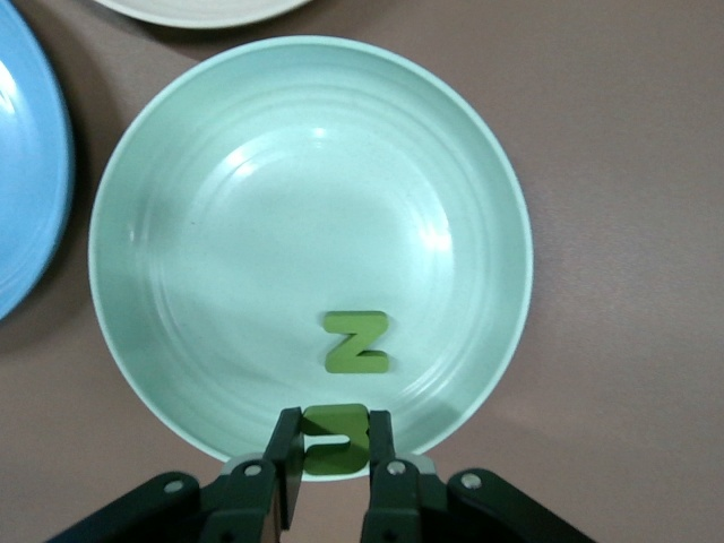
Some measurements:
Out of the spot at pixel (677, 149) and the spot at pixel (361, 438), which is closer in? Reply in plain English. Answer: The spot at pixel (361, 438) is nearer.
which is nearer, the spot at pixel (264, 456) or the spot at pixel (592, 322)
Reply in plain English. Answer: The spot at pixel (264, 456).
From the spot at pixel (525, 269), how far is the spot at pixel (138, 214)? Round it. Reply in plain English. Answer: About 7 in.
